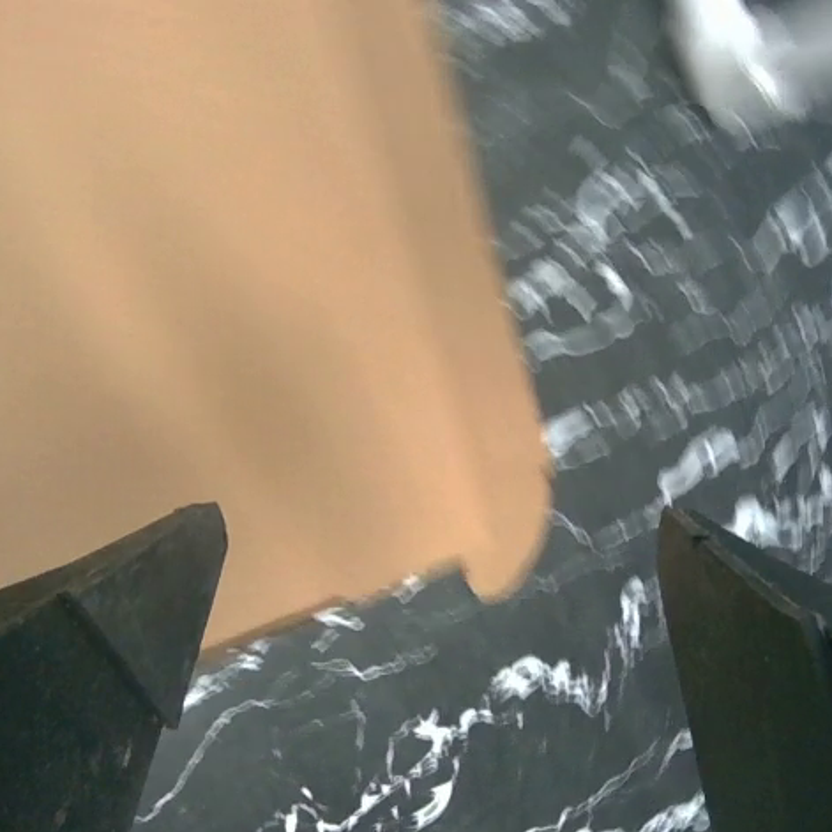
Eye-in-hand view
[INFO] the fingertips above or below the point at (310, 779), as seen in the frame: above
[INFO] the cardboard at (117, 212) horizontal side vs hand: left
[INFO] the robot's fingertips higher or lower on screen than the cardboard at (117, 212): lower
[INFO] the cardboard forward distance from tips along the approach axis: 0.12 meters
